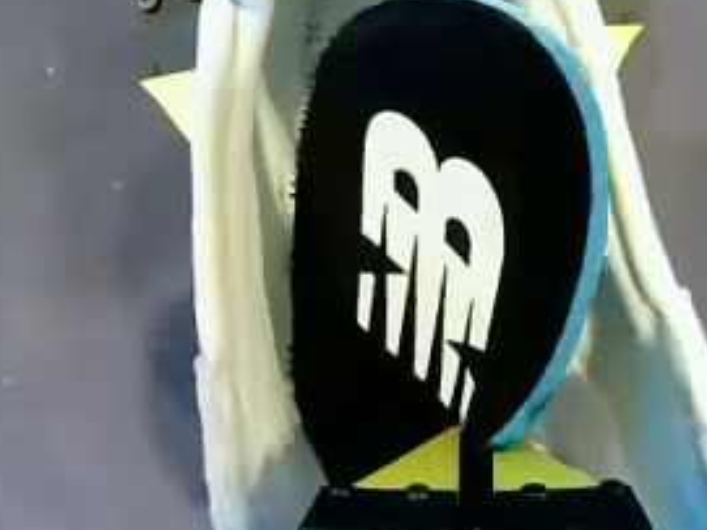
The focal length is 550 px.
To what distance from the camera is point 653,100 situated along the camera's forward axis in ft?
0.507

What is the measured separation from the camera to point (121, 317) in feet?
0.589

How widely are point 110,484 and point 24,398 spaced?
0.048 m

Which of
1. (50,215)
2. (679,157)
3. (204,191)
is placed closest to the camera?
(204,191)

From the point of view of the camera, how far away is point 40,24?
0.168 metres

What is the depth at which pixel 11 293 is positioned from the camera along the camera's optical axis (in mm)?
183

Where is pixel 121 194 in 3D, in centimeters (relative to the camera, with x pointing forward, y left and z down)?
(17.3, 7.9, -2.2)

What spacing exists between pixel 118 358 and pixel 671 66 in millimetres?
216

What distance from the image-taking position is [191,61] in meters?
0.117

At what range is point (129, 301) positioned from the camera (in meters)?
0.178

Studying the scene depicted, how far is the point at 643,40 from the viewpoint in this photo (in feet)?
0.498

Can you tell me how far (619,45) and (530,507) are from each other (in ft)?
0.353

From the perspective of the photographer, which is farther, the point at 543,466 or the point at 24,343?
the point at 24,343

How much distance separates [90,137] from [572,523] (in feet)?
0.587

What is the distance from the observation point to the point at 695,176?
157 mm

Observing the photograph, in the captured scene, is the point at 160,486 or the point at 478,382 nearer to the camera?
the point at 478,382

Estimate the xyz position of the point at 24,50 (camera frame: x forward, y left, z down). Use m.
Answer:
(0.170, 0.129, -0.075)

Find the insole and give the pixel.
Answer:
(436, 241)
